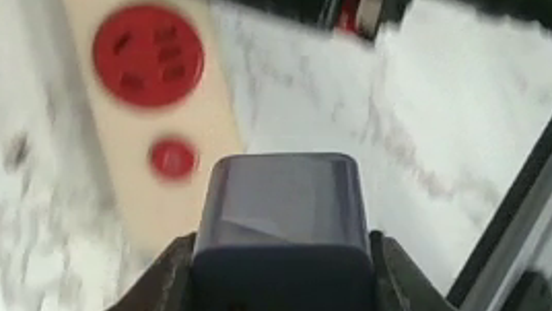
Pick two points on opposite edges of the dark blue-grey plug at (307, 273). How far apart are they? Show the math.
True size ≈ 2.7 cm
Opposite edges: (192, 273), (373, 273)
Size in the image = 373 − 192 = 181 px
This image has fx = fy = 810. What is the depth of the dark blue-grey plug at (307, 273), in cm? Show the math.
Distance = focal length × true size / size in the image = 810 × 2.7 / 181 = 12.1 cm
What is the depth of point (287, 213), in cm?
13.4
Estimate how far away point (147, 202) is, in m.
0.279
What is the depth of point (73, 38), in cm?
29.0
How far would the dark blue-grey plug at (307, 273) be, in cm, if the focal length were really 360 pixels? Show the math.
Distance = focal length × true size / size in the image = 360 × 2.7 / 181 = 5.4 cm
